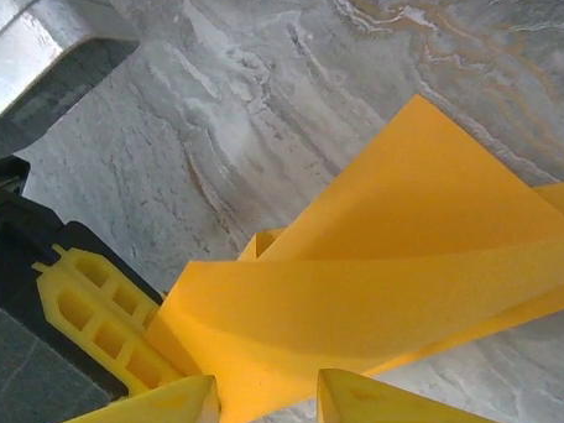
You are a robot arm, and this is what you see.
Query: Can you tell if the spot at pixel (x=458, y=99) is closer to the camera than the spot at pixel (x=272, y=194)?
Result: Yes
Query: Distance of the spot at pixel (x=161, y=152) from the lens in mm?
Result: 175 mm
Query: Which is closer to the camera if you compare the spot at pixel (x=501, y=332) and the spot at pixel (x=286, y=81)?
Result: The spot at pixel (x=501, y=332)
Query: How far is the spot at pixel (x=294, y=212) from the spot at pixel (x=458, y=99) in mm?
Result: 58 mm
